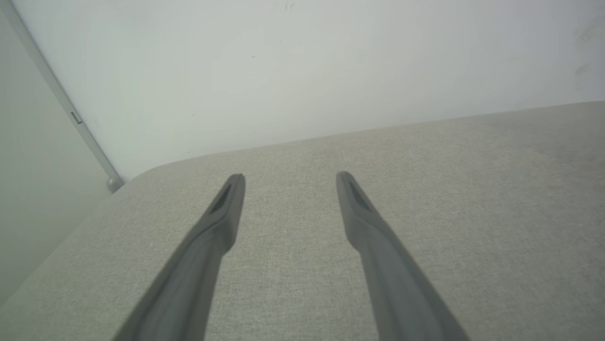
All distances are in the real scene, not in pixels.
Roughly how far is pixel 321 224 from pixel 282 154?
20.2cm

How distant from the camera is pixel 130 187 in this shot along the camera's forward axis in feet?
1.484

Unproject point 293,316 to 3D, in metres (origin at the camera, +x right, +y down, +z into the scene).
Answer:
(-0.007, 0.126, 0.186)

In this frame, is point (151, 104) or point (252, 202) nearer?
point (252, 202)

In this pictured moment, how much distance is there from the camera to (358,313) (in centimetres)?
18.0

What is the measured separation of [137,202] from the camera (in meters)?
0.380

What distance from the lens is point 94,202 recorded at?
692 mm

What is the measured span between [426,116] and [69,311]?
0.778 meters

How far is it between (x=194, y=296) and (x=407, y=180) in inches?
11.35

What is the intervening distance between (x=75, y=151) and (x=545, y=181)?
1040 mm

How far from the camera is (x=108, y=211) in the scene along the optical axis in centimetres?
37.6

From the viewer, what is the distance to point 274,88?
24.40 inches

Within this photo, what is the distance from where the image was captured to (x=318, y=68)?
0.590 metres

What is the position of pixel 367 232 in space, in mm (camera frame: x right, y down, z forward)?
(21, 22, 74)

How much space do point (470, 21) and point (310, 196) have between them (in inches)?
22.87

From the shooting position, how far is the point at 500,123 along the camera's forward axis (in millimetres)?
401

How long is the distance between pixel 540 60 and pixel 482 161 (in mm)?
516

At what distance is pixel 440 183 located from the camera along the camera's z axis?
0.929 feet

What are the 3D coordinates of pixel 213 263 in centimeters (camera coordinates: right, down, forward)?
(-3.0, 3.4, 7.6)

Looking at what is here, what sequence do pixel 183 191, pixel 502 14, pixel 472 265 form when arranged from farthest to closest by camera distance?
pixel 502 14, pixel 183 191, pixel 472 265

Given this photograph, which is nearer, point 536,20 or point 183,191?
point 183,191

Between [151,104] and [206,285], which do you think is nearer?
[206,285]

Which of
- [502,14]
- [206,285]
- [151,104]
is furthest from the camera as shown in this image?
[151,104]
